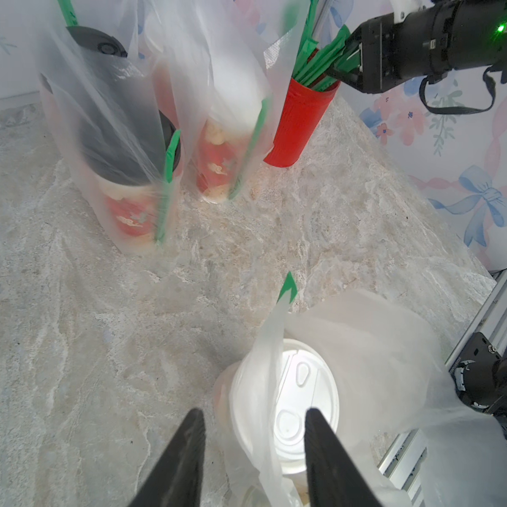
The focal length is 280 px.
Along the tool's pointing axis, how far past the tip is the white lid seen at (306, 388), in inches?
About 3.6 inches
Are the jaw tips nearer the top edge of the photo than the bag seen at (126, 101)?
No
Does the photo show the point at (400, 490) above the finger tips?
No
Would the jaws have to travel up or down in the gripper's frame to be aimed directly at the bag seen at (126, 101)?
Up
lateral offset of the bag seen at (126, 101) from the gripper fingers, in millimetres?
Left by 88 millimetres
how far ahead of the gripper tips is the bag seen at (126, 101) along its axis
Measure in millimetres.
About 148 millimetres
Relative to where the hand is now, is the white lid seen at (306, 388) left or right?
Right
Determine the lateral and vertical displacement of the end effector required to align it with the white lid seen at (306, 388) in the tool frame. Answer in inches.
Right by 1.4 inches / down by 3.7 inches
